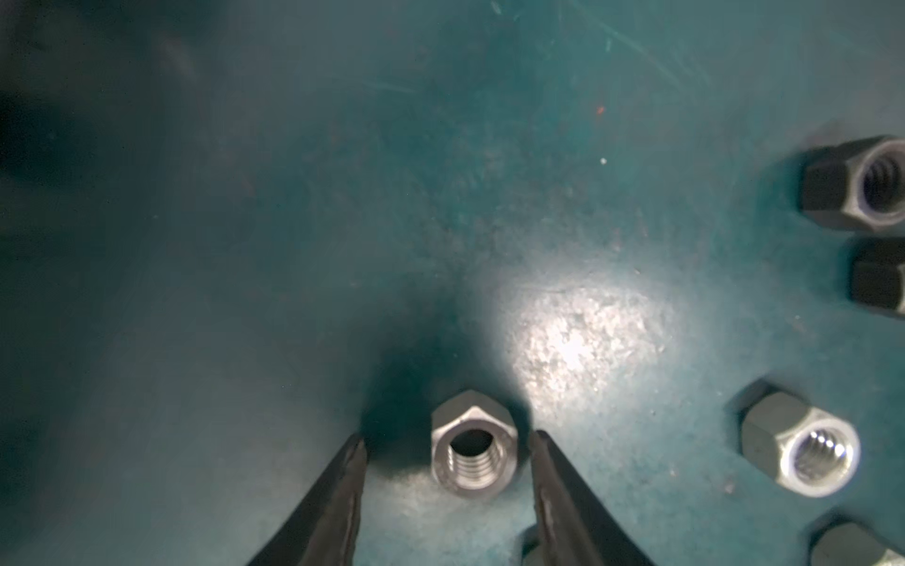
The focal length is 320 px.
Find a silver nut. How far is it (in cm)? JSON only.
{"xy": [799, 443], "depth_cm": 8.8}
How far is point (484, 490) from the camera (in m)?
0.092
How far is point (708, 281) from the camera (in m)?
0.091
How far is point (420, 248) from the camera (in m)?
0.087
